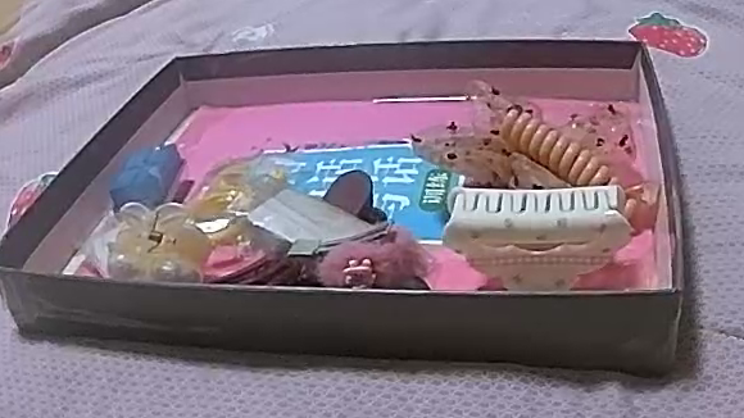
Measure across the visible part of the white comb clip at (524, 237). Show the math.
True size ≈ 7.5 cm
Edge pixels: (444, 239), (630, 236)
Apparent size = sqrt((630 - 444)^2 + (239 - 236)^2) = 186 px
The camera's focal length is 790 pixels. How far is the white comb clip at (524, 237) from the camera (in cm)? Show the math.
Depth = focal length * true size / apparent size = 790 * 7.5 / 186 = 31.9 cm
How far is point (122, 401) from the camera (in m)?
0.31
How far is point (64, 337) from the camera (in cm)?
34.3
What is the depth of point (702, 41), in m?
0.49
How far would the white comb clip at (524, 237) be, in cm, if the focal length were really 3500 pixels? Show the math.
Depth = focal length * true size / apparent size = 3500 * 7.5 / 186 = 141.1 cm
